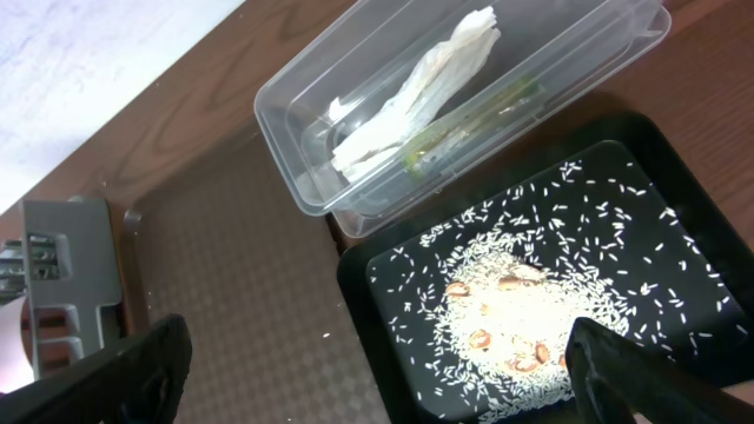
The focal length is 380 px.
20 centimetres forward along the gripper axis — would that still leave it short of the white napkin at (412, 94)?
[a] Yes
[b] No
a
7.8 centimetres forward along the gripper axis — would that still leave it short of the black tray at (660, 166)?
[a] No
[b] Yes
b
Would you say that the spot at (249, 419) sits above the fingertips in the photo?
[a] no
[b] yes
a
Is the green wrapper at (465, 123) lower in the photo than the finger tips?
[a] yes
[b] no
b
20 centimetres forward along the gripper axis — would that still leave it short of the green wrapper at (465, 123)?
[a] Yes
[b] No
a
